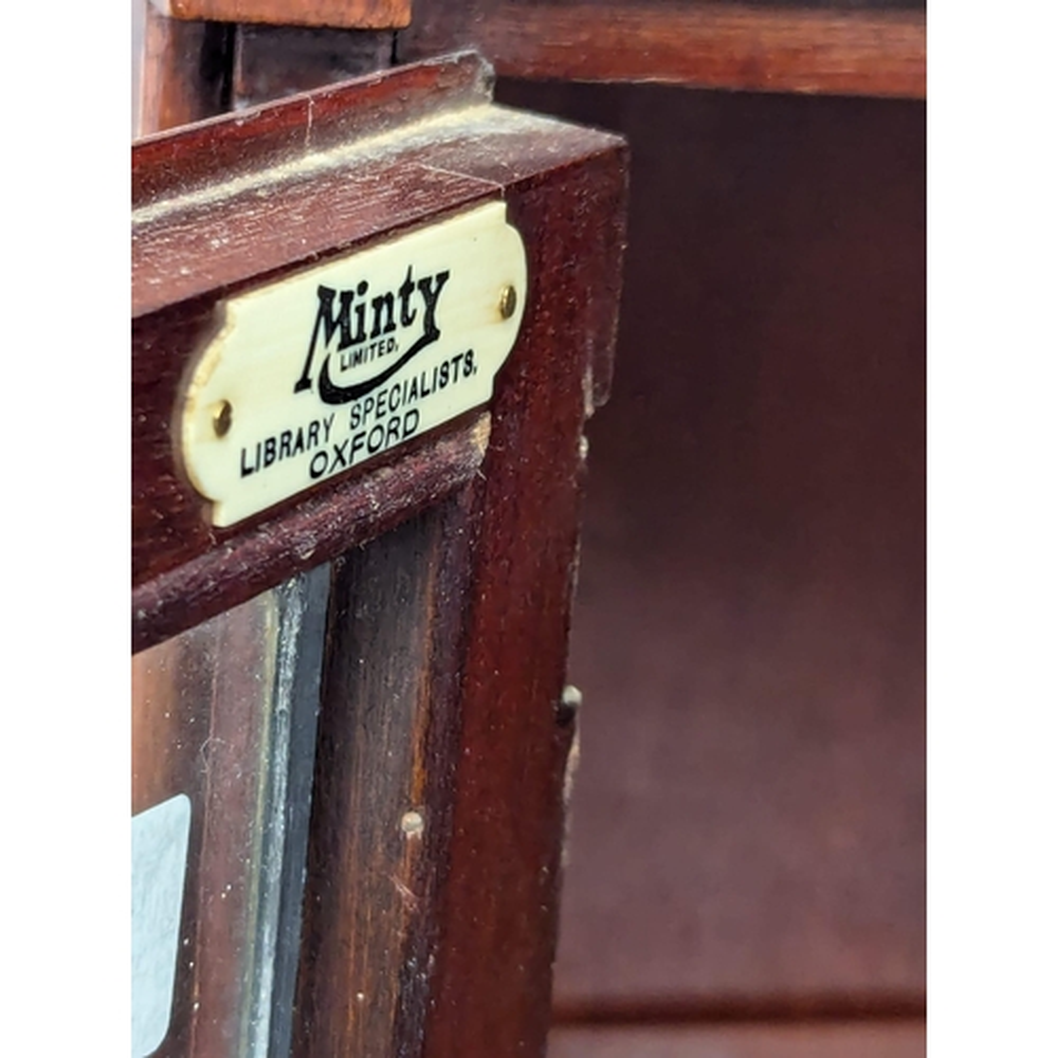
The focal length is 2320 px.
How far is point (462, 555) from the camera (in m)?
0.252
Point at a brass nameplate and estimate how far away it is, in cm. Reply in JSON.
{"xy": [350, 360], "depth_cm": 22.4}
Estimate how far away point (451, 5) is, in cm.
27.3
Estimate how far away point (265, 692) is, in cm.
25.8
